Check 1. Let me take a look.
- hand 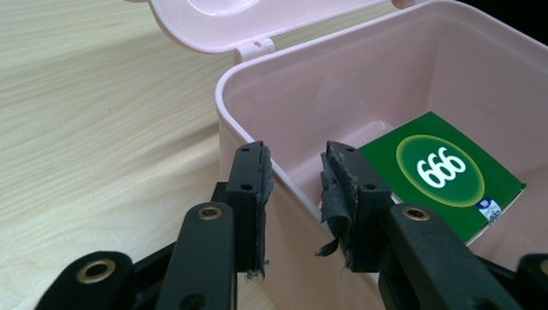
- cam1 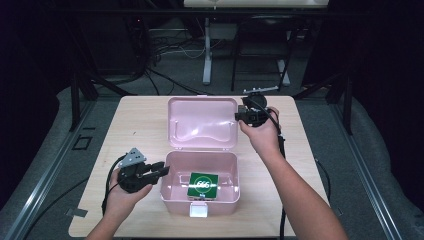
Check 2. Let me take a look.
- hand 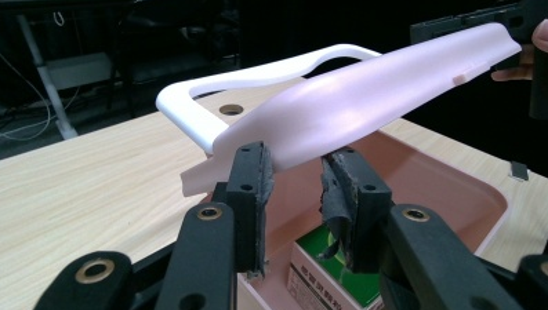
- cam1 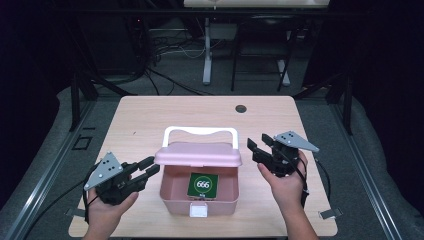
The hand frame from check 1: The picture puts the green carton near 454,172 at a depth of 18.0 centimeters.
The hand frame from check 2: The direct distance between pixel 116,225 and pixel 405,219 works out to 36.7 centimeters.
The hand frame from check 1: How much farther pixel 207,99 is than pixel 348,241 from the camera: 21.9 centimeters.
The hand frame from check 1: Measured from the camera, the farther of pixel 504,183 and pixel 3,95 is pixel 3,95.
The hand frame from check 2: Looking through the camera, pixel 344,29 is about 115.4 centimeters away.
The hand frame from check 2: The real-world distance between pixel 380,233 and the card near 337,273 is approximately 17.4 centimeters.
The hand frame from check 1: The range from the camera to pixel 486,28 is 21.4 centimeters.
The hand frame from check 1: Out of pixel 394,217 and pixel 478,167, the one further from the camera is pixel 478,167.
